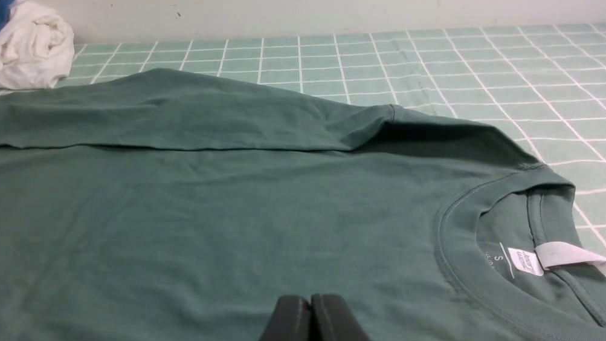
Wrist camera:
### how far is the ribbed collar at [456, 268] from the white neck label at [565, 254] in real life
That's roughly 73 mm.

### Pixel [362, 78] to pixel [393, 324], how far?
My estimate is 370 mm.

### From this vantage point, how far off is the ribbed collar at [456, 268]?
About 353 mm from the camera.

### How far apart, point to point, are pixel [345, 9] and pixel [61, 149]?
Looks like 430 mm.

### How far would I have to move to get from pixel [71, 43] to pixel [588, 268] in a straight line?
About 654 mm apart.

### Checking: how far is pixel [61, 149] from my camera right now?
It's 489 mm away.

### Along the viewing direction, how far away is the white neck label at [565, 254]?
That's 360 mm.

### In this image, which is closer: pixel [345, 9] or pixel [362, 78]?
Should be pixel [362, 78].

